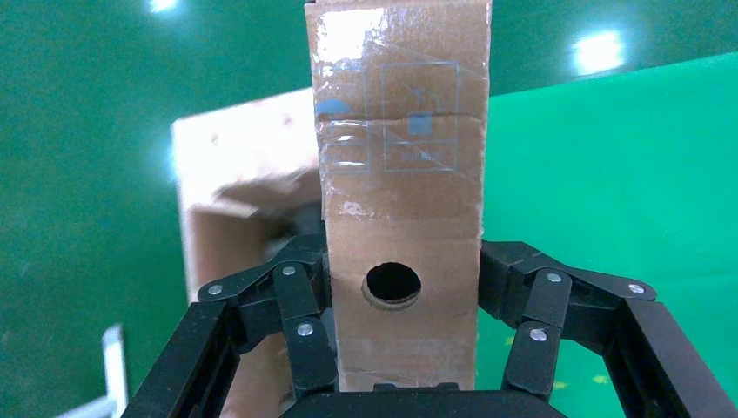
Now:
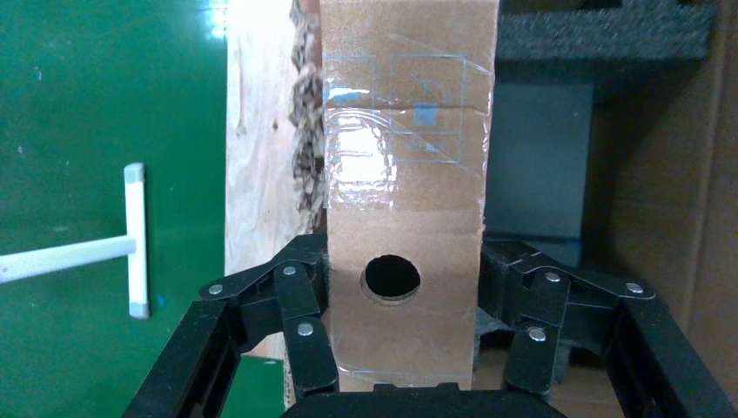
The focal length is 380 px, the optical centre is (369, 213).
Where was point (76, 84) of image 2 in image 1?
[53, 304]
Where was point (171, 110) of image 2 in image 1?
[122, 310]
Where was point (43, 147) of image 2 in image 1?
[29, 353]
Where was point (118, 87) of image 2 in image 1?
[84, 301]
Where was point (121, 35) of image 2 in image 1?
[84, 267]
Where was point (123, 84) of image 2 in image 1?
[87, 299]
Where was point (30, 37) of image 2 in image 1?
[19, 279]
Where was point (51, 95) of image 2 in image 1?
[35, 315]
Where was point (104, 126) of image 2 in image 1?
[76, 329]
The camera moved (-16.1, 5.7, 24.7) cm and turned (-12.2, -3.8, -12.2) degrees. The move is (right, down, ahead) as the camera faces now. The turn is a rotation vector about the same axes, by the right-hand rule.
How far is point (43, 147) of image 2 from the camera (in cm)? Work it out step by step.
In image 1: (29, 353)
Lens distortion: small
Without the rotation = (29, 353) rotated by (12.2, 3.8, 12.2) degrees = (70, 198)
Parallax in y = 198 - 147 = 51 px
Pixels from centre = 198 - 213 = -15 px
Depth = (focal length * move down - pixels from centre * move ahead) / parallax = (380 * 5.7 - (-15) * 24.7) / 51 = (2166 - (-370.5)) / 51 = 2536.5 / 51 = 49.7 cm
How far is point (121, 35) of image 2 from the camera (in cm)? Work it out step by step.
In image 1: (84, 267)
Lens distortion: small
Without the rotation = (84, 267) rotated by (12.2, 3.8, 12.2) degrees = (123, 129)
Parallax in y = 129 - 35 = 94 px
Pixels from centre = 129 - 213 = -84 px
Depth = (focal length * move down - pixels from centre * move ahead) / parallax = (380 * 5.7 - (-84) * 24.7) / 94 = (2166 - (-2074.8)) / 94 = 4240.8 / 94 = 45.1 cm
